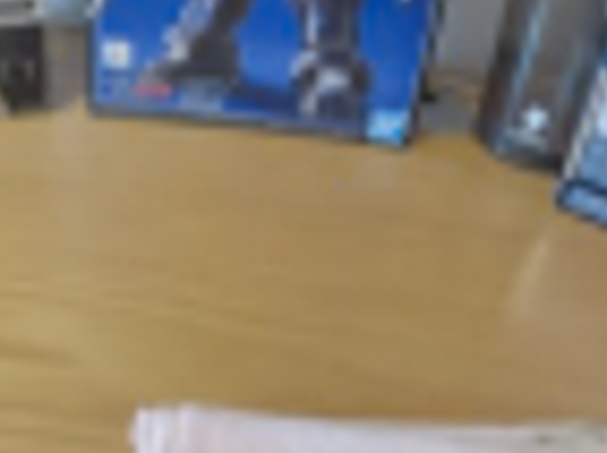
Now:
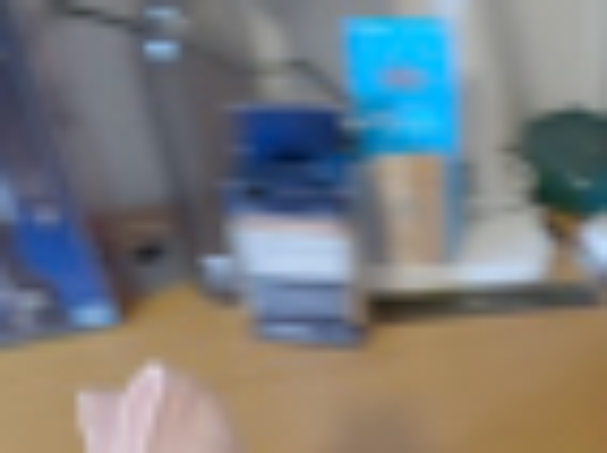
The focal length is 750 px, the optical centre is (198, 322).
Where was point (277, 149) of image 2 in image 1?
out of view
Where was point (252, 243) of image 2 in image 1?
out of view
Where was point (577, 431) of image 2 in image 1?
out of view
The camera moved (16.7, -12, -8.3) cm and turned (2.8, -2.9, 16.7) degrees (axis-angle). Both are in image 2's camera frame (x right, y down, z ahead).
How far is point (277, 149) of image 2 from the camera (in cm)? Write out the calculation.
Same point in image 1: out of view, so can't triangulate
Estimated depth ≈ 41.2 cm
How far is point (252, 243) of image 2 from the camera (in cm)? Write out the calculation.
Same point in image 1: out of view, so can't triangulate
Estimated depth ≈ 42.3 cm
